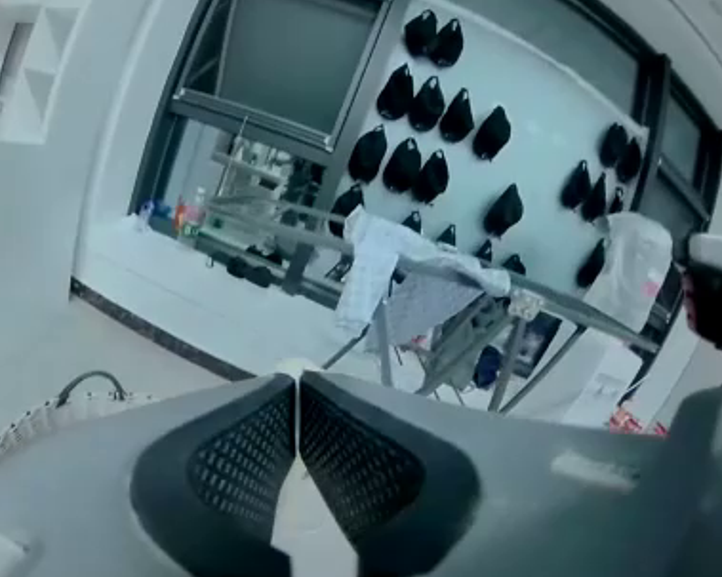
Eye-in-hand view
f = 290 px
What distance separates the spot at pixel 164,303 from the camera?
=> approx. 107 centimeters
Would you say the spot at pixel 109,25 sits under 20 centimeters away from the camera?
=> no
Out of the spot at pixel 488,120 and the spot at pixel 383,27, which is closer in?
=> the spot at pixel 383,27
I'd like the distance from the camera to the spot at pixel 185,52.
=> approx. 89 centimeters
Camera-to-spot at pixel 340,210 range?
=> approx. 128 centimeters
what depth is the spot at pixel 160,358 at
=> approx. 99 centimeters
